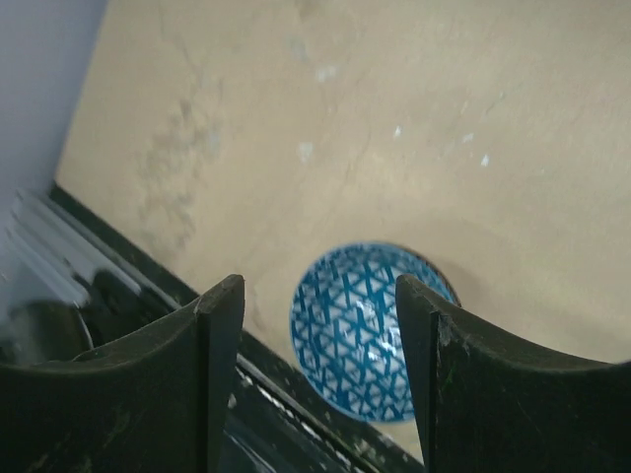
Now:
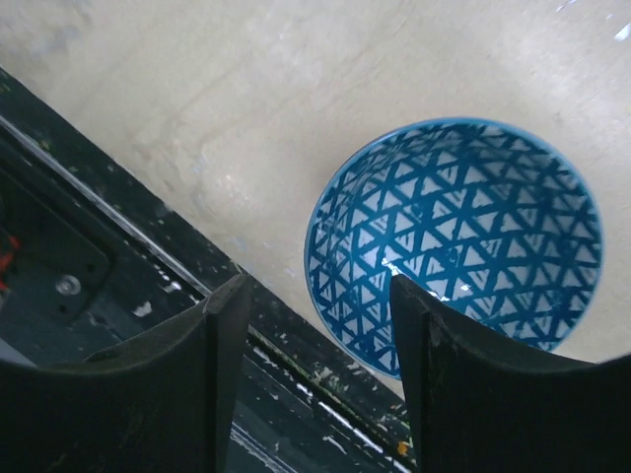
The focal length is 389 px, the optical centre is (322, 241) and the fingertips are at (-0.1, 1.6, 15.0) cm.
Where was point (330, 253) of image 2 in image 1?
[312, 336]
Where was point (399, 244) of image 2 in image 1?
[370, 327]
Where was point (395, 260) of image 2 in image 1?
[369, 339]
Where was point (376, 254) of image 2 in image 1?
[354, 336]
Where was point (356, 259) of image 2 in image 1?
[339, 340]
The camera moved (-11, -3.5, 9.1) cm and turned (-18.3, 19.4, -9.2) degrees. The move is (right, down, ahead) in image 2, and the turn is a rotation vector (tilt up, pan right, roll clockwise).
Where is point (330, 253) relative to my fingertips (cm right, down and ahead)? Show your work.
Match in image 1: (312, 336)
Lens distortion: small
Corrected for the turn = (312, 336) rotated by (18.3, -19.4, 9.2) degrees = (169, 197)
Disparity in x = 169 − 330 = -161 px
Pixels from centre = 169 − 322 = -153 px
Depth = (focal length × move right − pixels from centre × move ahead) / disparity = (389 × (-11) − (-153) × 9.1) / (-161) = (-4279 − (-1392.3)) / (-161) = -2886.7 / (-161) = 17.9 cm
Right of the camera = (x − centre x) × depth / focal length = (330 − 322) × 17.9 / 389 = 0.4 cm
Down from the camera = (y − centre y) × depth / focal length = (253 − 241) × 17.9 / 389 = 0.6 cm
Offset = (right, down, depth) − fingertips = (0.4, 0.6, 17.9) − (-0.1, 1.6, 15.0) = (0.5, -1.0, 2.9) cm
If I closed now, would that point be between the fingertips? no
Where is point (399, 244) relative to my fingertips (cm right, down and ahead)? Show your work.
Match in image 1: (370, 327)
Lens distortion: small
Corrected for the turn = (370, 327) rotated by (18.3, -19.4, 9.2) degrees = (232, 197)
Disparity in x = 232 − 399 = -167 px
Pixels from centre = 232 − 322 = -90 px
Depth = (focal length × move right − pixels from centre × move ahead) / disparity = (389 × (-11) − (-90) × 9.1) / (-167) = (-4279 − (-819)) / (-167) = -3460 / (-167) = 20.7 cm
Right of the camera = (x − centre x) × depth / focal length = (399 − 322) × 20.7 / 389 = 4.1 cm
Down from the camera = (y − centre y) × depth / focal length = (244 − 241) × 20.7 / 389 = 0.2 cm
Offset = (right, down, depth) − fingertips = (4.1, 0.2, 20.7) − (-0.1, 1.6, 15.0) = (4.2, -1.4, 5.7) cm
If I closed now, would that point be between the fingertips? no
